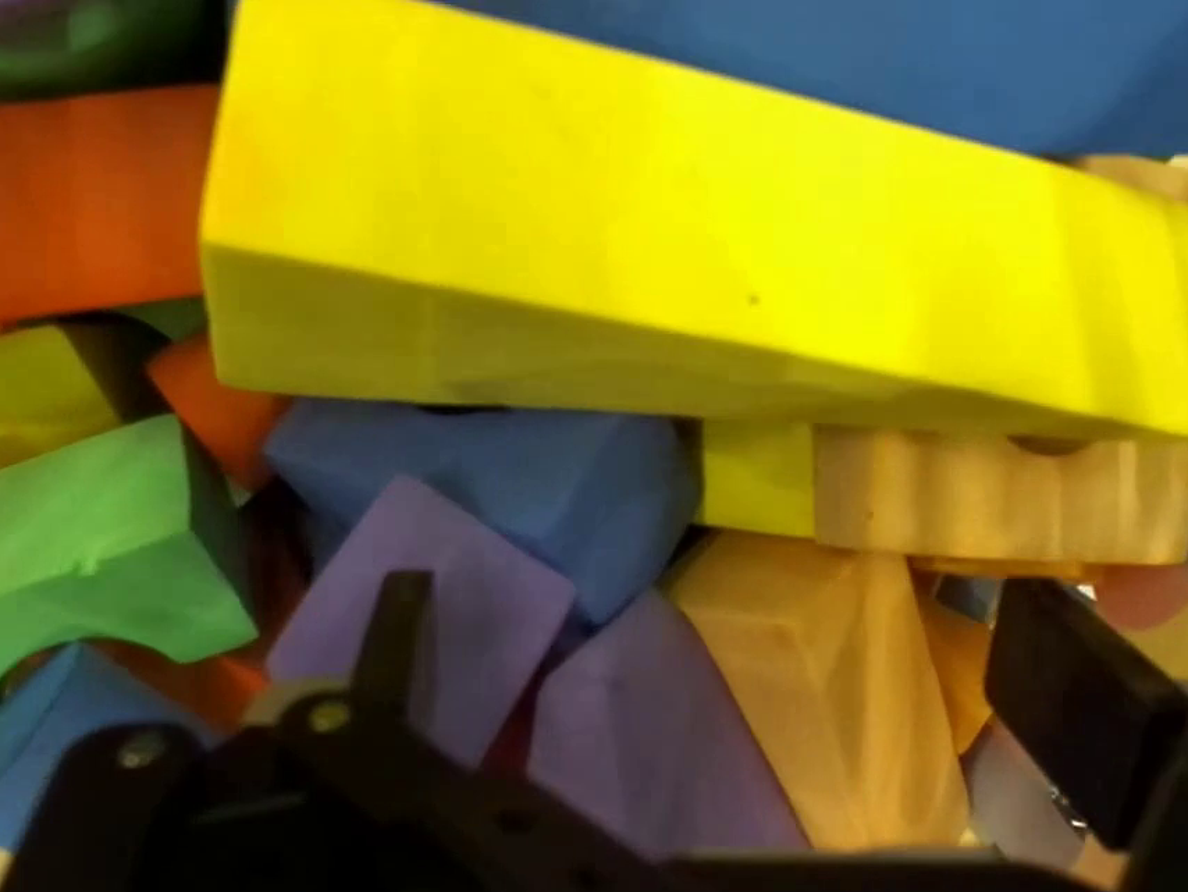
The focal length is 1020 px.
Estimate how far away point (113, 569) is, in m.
0.20
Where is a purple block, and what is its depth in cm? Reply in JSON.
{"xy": [501, 596], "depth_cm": 16.8}
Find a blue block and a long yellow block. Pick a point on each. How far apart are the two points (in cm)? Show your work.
Blue block: at (575, 478), depth ≈ 17.2 cm
Long yellow block: at (537, 220), depth ≈ 13.2 cm
Gap across the image ≈ 3.3 cm
Depth gap = 17.2 - 13.2 = 4.0 cm
Straight-line distance = sqrt(gap across the image^2 + depth gap^2) = sqrt(3.3^2 + 4.0^2) = 5.2 cm
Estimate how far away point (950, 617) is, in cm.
23.3
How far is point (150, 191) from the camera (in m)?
0.19
